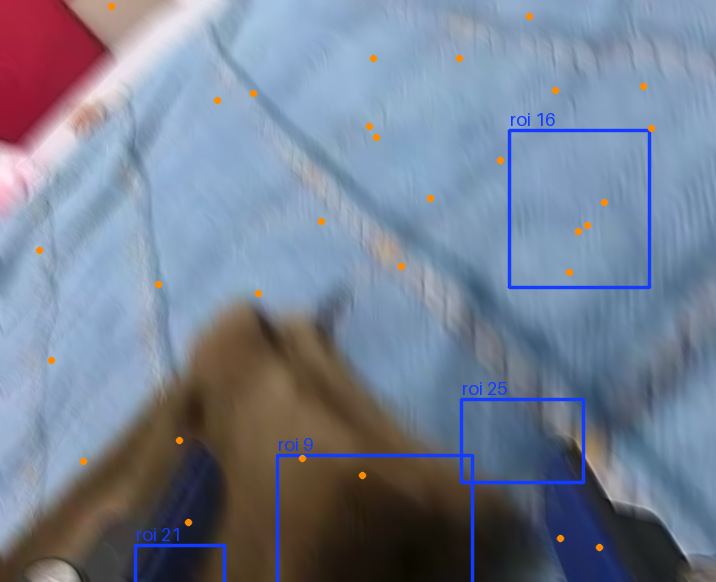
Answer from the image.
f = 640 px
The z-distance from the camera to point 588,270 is 18.1 cm.
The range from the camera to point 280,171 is 37.9 cm.
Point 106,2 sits 325.5 cm from the camera.
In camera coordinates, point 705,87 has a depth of 18.6 cm.
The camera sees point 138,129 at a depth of 60.4 cm.
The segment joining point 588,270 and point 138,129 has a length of 53.8 cm.
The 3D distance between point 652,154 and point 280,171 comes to 24.0 cm.
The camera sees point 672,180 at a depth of 17.8 cm.
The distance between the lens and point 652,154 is 18.7 cm.
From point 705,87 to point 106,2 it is 382.6 cm.
